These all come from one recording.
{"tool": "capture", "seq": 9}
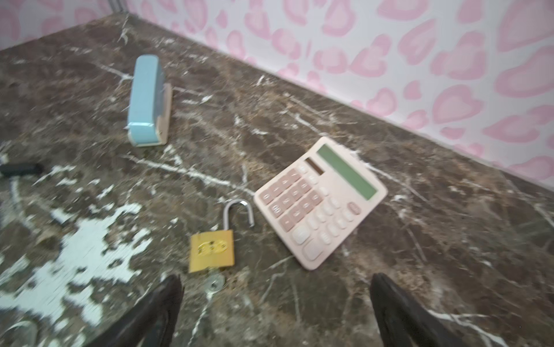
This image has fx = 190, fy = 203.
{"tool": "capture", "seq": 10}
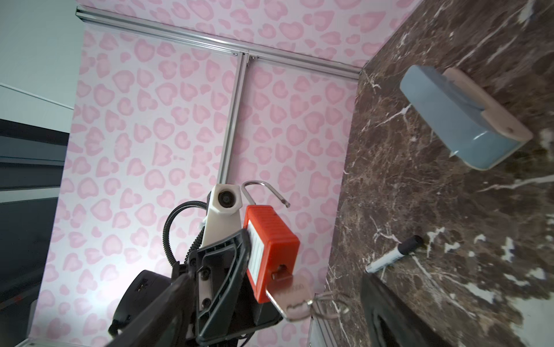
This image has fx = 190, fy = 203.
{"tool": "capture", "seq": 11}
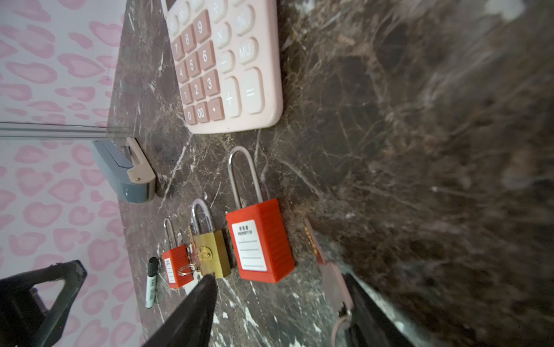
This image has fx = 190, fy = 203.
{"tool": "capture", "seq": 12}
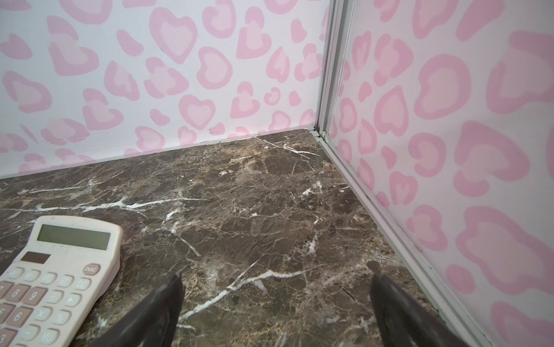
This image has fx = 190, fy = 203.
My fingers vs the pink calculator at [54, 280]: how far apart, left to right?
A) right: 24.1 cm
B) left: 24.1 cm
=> B
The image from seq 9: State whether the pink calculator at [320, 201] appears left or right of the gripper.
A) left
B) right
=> B
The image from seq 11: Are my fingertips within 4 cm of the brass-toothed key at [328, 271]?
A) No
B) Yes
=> B
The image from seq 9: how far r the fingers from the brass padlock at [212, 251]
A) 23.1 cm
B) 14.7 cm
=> B
